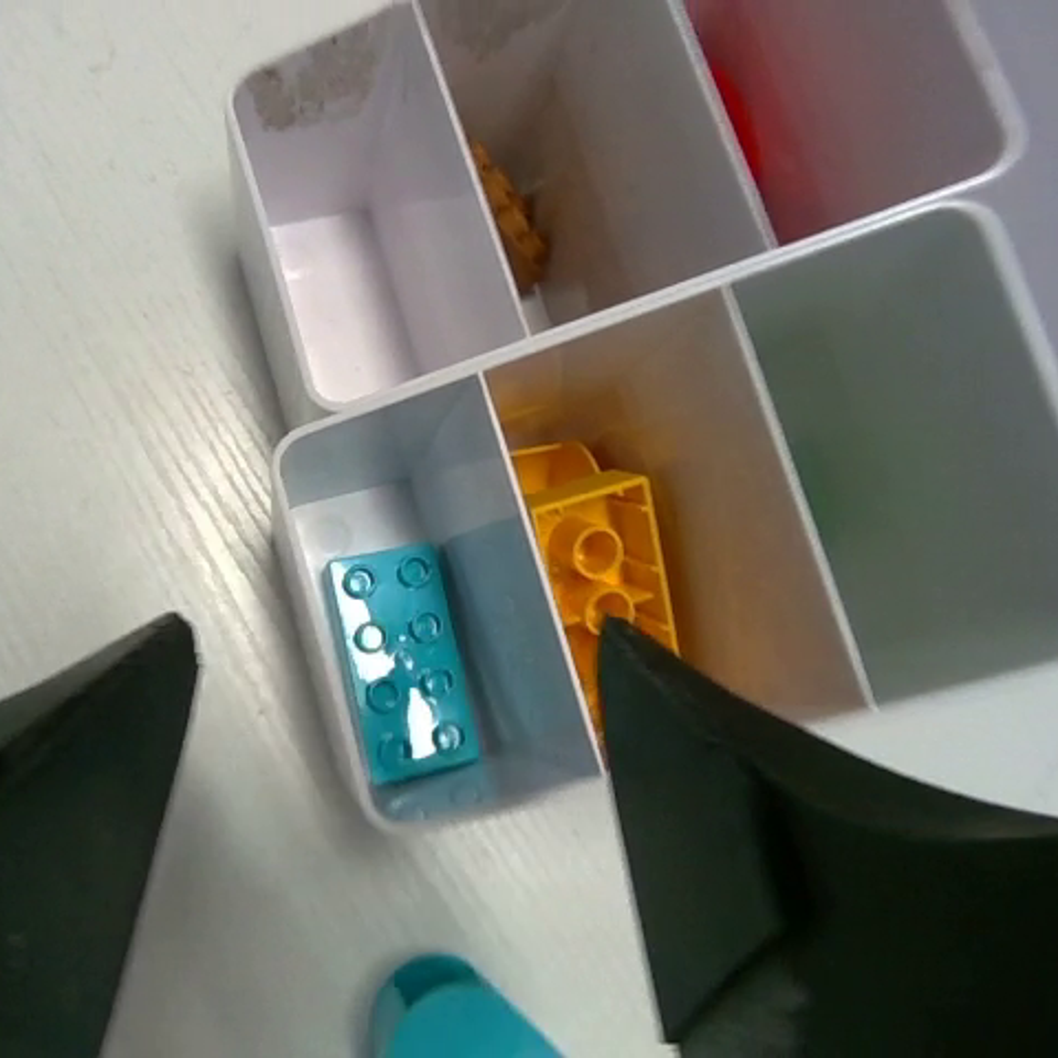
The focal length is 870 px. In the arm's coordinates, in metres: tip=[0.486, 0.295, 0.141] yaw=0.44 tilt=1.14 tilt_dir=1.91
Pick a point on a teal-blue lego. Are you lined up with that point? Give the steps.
Teal-blue lego: at (402, 662)
Spot straight below the gripper: (335, 680)
Gap right in the image: about 0.018 m
Gap up in the image: about 0.006 m
Image right, in the arm's axes = (cos(yaw), sin(yaw)) = (cos(0.44), sin(0.44)) = (0.905, 0.426)
Image up, in the arm's axes = (-sin(yaw), cos(yaw)) = (-0.426, 0.905)
Move = gap right * image right + gap up * image up = 0.018 * (0.905, 0.426) + 0.006 * (-0.426, 0.905) = (0.014, 0.013) m
Target = tip + move = (0.486, 0.295) + (0.014, 0.013) = (0.500, 0.308) m
Distance to move = sqrt(0.014^2 + 0.013^2) = 0.019 m
Lined up (within 0.02 m)? 0.019 < 0.02, so yes
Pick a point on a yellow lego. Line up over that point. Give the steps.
Yellow lego: at (594, 516)
Spot straight below the gripper: (335, 680)
Gap right in the image: about 0.058 m
Gap up in the image: about 0.039 m
Image right, in the arm's axes = (cos(yaw), sin(yaw)) = (cos(0.44), sin(0.44)) = (0.905, 0.426)
Image up, in the arm's axes = (-sin(yaw), cos(yaw)) = (-0.426, 0.905)
Move = gap right * image right + gap up * image up = 0.058 * (0.905, 0.426) + 0.039 * (-0.426, 0.905) = (0.036, 0.060) m
Target = tip + move = (0.486, 0.295) + (0.036, 0.060) = (0.522, 0.355) m
Distance to move = sqrt(0.036^2 + 0.060^2) = 0.070 m
Lined up before moving (within 0.02 m)? 0.070 >= 0.02, so no
